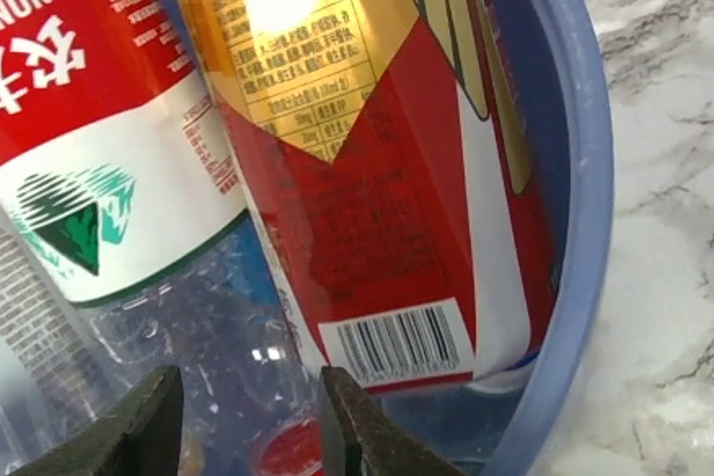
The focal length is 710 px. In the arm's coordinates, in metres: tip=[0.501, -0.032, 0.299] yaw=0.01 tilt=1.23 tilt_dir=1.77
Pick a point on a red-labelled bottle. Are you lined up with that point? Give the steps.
Red-labelled bottle: pixel (39, 75)
Spot straight below the gripper: (505, 461)
Error right in the picture ~ -0.032 m
Error up in the picture ~ 0.063 m
Picture right, in the arm's axes = (cos(yaw), sin(yaw)) = (cos(0.01), sin(0.01)) = (1.000, 0.010)
Picture up, in the arm's axes = (-sin(yaw), cos(yaw)) = (-0.010, 1.000)
Move = error right * picture right + error up * picture up = -0.032 * (1.000, 0.010) + 0.063 * (-0.010, 1.000) = (-0.033, 0.063) m
New position = tip + move = (0.501, -0.032) + (-0.033, 0.063) = (0.468, 0.031) m
Length of the move = sqrt((-0.033)**2 + 0.063**2) = 0.071 m
Lined up (within 0.02 m)? 0.071 >= 0.02, so no
